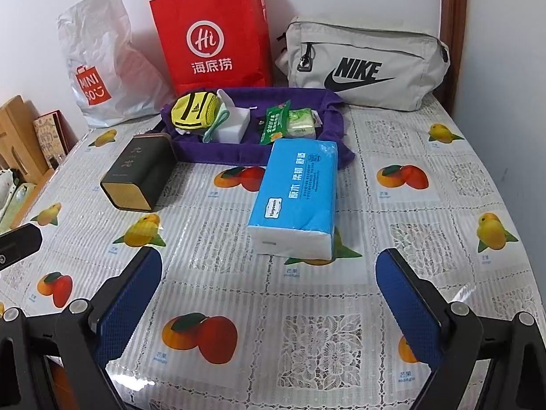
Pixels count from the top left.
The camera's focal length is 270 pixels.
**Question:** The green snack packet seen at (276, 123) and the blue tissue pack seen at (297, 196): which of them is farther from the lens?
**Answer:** green snack packet

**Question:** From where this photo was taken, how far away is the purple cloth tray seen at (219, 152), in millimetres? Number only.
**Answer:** 430

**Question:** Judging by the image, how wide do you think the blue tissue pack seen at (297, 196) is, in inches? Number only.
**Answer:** 3.5

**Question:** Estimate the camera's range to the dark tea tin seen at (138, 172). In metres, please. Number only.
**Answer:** 0.358

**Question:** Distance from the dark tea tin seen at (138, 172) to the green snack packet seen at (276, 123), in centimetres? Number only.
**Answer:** 25.2

